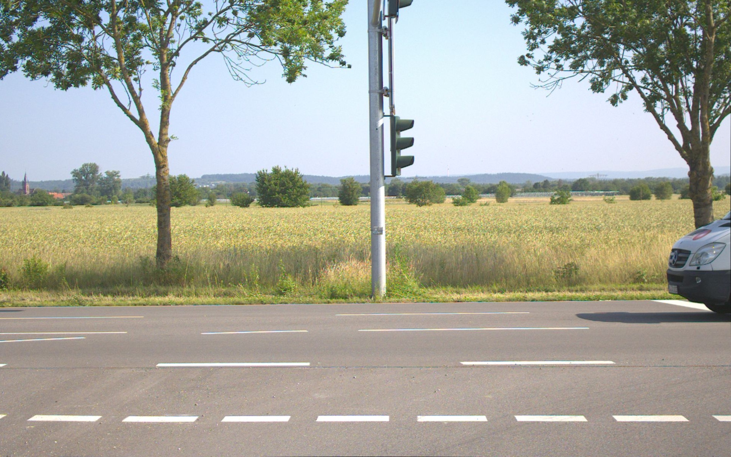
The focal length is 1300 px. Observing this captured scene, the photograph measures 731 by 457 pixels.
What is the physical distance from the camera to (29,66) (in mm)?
35396

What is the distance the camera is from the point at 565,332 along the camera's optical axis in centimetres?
1654

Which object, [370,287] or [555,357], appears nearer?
[555,357]

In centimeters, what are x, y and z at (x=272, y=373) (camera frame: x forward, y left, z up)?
(1221, 85, -139)

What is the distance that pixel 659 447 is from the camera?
835 cm

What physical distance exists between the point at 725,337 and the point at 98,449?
31.8ft

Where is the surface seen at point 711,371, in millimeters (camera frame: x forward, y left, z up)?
(12401, -3306, -1391)

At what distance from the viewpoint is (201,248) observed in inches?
1614

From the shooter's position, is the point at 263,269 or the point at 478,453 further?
the point at 263,269

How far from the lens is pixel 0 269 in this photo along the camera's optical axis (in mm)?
33345

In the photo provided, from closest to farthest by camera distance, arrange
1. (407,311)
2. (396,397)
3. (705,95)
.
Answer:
1. (396,397)
2. (407,311)
3. (705,95)

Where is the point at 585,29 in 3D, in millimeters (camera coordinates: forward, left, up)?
(32253, -5506, 4765)

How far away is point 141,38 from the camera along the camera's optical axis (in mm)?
36919

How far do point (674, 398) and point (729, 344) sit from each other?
478 cm

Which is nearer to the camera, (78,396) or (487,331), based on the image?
(78,396)

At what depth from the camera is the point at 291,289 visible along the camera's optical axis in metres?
28.7

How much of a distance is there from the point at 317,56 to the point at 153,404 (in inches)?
985

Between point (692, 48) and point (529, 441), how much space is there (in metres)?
25.5

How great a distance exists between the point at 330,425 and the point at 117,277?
24.6 m

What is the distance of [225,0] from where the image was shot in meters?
31.3

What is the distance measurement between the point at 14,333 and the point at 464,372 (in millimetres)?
7220

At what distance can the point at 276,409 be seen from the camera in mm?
10003

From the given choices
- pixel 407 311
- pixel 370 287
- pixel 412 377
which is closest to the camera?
pixel 412 377
